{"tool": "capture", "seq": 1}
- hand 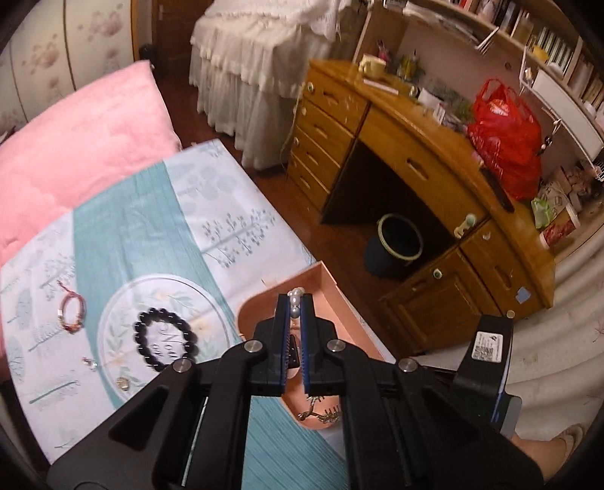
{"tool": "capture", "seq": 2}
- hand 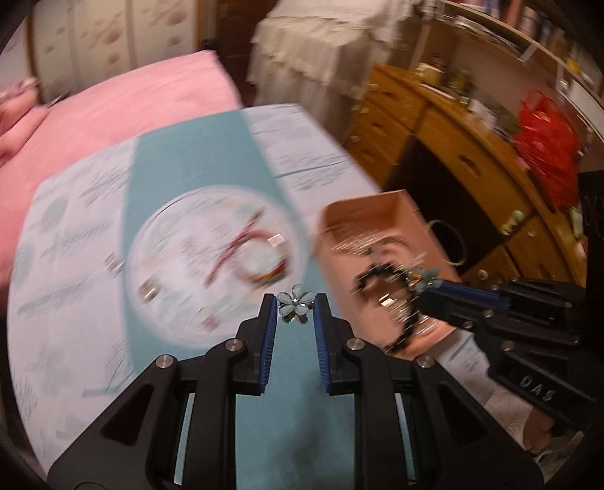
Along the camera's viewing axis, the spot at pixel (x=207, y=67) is 101.5 cm out.
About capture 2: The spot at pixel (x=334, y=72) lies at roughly 88.2 cm from the camera.
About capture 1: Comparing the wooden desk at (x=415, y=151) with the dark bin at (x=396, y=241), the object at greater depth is the dark bin.
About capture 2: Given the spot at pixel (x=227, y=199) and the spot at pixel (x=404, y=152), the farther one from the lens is the spot at pixel (x=404, y=152).
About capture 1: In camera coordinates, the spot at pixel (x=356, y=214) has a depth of 129.2 cm.
